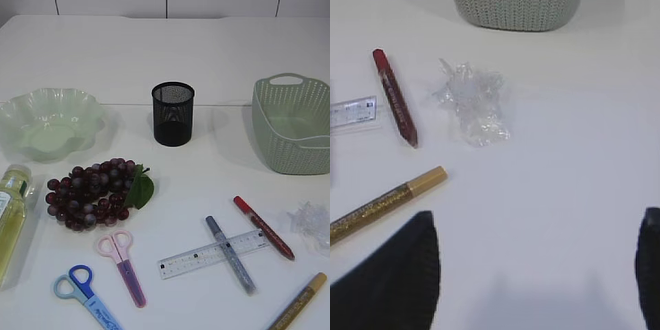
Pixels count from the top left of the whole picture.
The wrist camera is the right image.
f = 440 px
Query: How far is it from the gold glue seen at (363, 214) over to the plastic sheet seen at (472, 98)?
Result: Best guess: 15.3 cm.
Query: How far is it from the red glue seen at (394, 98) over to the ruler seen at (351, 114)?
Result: Best guess: 4.2 cm.
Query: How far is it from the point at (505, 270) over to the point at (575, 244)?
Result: Best guess: 5.9 cm.
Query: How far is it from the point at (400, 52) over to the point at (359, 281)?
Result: Best guess: 42.5 cm.
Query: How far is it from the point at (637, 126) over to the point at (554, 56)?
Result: Best guess: 12.5 cm.
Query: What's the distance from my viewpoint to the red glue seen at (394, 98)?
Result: 42.8 cm, roughly.
